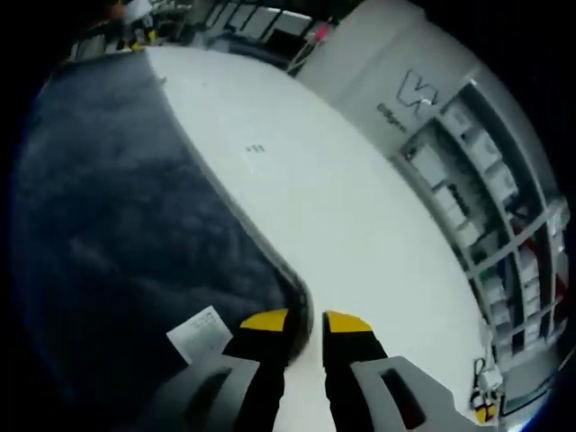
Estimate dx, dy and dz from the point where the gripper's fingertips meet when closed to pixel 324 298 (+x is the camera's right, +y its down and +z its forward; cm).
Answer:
(0.8, 0.3, 1.5)

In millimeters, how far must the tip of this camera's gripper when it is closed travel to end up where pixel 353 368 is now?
73

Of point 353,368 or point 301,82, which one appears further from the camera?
point 301,82

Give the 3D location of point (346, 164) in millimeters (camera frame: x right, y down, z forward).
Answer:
(86, -110, 333)

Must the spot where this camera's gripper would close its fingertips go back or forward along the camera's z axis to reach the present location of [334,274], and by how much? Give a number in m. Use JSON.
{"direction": "forward", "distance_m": 0.039}

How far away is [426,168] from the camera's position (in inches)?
62.28

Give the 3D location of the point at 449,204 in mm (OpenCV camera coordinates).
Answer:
(1577, -204, 1545)

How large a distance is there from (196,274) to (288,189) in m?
0.13

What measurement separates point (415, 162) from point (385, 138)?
22.06 inches

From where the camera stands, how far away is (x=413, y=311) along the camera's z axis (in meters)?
0.20

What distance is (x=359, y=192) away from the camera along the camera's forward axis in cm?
29.7

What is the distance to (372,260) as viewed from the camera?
0.21m

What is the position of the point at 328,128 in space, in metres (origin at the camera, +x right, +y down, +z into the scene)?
(0.069, -0.232, 0.417)

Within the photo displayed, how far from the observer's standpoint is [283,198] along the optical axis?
0.605ft

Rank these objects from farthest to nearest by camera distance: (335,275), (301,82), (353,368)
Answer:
(301,82), (335,275), (353,368)

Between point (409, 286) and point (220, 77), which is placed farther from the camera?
point (220, 77)

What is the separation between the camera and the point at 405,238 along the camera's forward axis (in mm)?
310

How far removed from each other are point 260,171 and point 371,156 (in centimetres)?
41.8

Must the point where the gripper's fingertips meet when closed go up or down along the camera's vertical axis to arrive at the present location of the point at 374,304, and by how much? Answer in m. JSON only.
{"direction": "down", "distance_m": 0.027}

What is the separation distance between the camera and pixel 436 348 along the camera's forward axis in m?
0.19

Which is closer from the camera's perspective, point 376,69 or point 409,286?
point 409,286

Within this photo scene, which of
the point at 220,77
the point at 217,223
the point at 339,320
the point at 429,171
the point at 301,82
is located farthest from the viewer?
the point at 301,82

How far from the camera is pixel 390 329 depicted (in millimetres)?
164

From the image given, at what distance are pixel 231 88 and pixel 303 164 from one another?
233 millimetres

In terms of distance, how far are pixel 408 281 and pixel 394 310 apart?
0.234 ft

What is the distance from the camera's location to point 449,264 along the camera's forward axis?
0.44 meters

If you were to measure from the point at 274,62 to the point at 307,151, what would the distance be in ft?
7.93
